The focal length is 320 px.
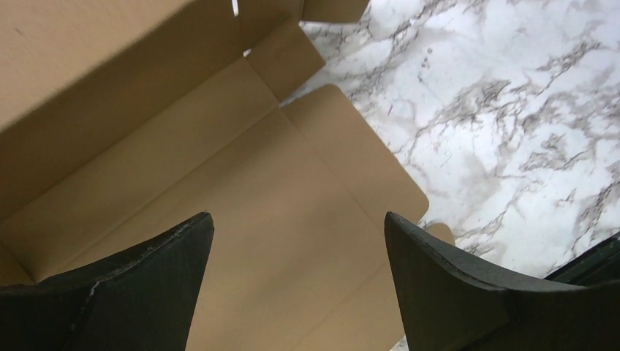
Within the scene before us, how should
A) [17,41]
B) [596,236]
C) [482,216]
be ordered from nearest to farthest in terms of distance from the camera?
[17,41] < [482,216] < [596,236]

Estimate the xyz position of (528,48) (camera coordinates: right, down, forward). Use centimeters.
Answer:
(25.1, -15.2, 36.5)

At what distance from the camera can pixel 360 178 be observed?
312 mm

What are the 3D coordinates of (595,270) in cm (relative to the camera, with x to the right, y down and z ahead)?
(30.6, 9.9, 34.0)

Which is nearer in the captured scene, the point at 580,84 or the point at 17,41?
the point at 17,41

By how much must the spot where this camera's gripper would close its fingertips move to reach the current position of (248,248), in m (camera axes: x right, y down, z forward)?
(-0.051, 0.044, 0.137)

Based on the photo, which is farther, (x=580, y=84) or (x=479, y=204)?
(x=580, y=84)

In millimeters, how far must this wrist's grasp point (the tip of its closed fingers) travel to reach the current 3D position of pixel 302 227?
150

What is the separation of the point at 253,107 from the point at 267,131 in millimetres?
26

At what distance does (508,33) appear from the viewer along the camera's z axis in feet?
1.189

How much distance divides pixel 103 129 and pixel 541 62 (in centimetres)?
45.2

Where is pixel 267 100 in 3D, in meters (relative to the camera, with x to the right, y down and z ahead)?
(-0.043, -0.076, 0.304)

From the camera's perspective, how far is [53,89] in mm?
101

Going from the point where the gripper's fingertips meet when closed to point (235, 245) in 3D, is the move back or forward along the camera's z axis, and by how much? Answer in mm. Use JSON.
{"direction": "forward", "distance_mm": 135}

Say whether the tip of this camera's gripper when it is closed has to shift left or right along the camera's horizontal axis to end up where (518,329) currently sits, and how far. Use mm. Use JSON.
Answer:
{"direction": "right", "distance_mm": 44}

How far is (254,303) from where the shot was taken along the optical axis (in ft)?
0.925

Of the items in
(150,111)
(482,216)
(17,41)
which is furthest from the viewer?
(482,216)

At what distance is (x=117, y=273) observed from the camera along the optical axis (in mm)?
78

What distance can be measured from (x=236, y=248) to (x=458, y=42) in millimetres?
321

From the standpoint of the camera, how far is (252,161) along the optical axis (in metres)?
0.295

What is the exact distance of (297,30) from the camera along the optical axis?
0.290 metres

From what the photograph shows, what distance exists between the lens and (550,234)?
0.342 m

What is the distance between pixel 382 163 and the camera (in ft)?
1.041

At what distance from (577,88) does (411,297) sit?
409mm

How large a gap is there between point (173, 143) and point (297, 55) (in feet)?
0.457

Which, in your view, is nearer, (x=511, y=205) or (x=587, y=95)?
(x=511, y=205)

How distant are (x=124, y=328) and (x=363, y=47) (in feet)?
1.052
